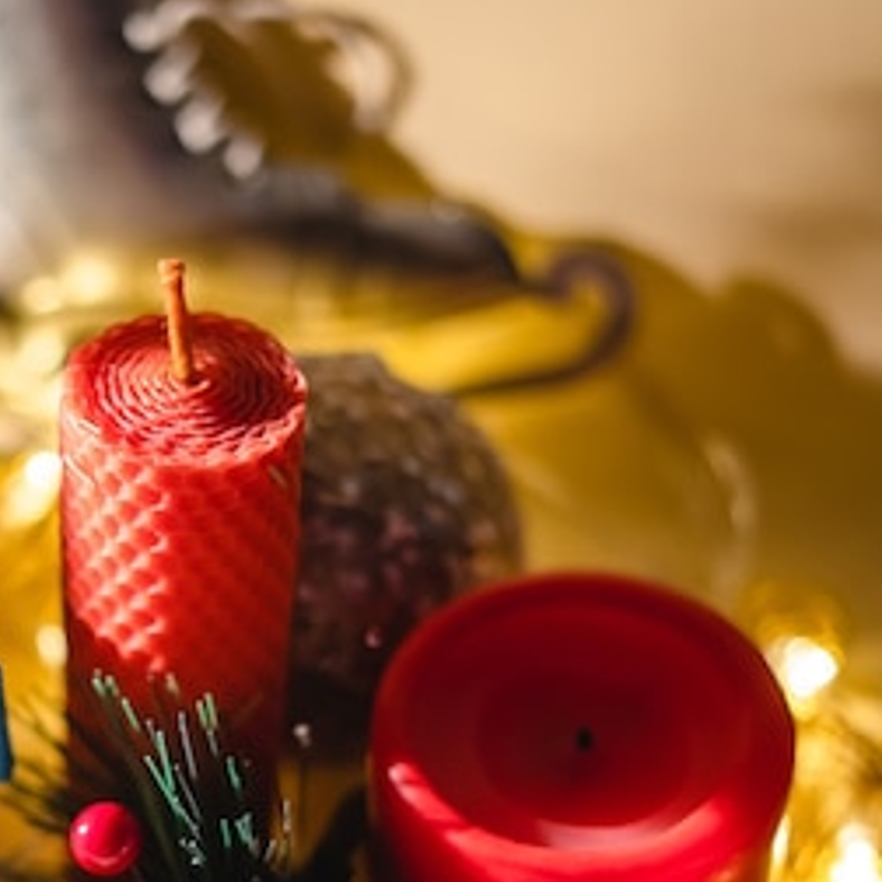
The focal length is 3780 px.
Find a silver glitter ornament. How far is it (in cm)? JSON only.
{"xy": [383, 533], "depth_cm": 63.7}
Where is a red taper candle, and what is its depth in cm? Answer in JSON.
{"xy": [180, 519], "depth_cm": 58.2}
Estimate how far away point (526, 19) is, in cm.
70.6
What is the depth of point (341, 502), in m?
0.634
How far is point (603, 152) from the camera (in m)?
0.722
